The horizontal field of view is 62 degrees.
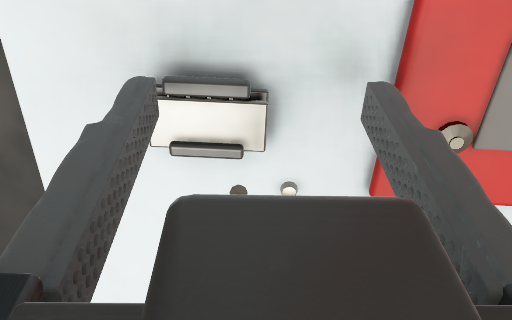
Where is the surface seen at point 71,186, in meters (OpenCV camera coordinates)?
(-0.045, 0.006, 0.102)

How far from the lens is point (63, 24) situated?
17.6 cm

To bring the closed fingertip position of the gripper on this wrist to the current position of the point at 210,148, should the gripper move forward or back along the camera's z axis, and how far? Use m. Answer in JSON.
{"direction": "forward", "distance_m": 0.023}

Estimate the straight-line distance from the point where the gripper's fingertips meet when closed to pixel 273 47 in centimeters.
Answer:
2.7

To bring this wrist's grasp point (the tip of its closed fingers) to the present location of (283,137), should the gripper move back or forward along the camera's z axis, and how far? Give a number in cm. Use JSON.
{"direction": "forward", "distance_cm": 3.6}

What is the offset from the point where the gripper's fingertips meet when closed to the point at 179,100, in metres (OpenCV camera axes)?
(-0.035, -0.001, 0.015)

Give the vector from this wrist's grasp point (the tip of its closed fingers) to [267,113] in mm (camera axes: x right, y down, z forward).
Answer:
(3, 4, 18)

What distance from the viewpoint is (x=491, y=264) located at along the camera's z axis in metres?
0.086

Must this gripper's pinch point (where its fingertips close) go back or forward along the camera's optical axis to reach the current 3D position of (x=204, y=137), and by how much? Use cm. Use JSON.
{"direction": "forward", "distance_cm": 2.5}

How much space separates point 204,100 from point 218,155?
0.026 metres

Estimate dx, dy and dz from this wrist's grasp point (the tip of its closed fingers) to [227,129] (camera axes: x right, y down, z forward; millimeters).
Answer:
(-15, 11, 22)

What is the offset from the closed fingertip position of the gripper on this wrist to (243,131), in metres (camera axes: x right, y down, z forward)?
(-0.008, 0.011, 0.023)

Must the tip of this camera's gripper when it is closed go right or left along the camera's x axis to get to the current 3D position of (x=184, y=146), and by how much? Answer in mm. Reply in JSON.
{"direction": "left", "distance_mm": 34}

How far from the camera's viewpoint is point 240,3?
6.67 inches

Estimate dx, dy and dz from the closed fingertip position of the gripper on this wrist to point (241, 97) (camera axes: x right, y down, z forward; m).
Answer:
(-0.008, -0.003, 0.014)

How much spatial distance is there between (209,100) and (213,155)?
25mm

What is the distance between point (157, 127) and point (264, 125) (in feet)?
0.157

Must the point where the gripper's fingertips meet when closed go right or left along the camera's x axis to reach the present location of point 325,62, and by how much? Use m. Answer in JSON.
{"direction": "right", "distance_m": 0.028}

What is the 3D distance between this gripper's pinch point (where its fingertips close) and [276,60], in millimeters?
25

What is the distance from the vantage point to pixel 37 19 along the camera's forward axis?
6.90 inches
